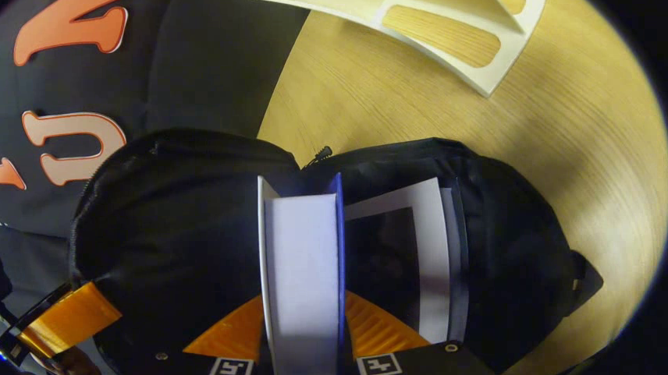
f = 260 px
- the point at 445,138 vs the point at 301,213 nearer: The point at 301,213
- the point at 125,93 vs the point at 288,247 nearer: The point at 288,247
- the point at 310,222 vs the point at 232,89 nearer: The point at 310,222
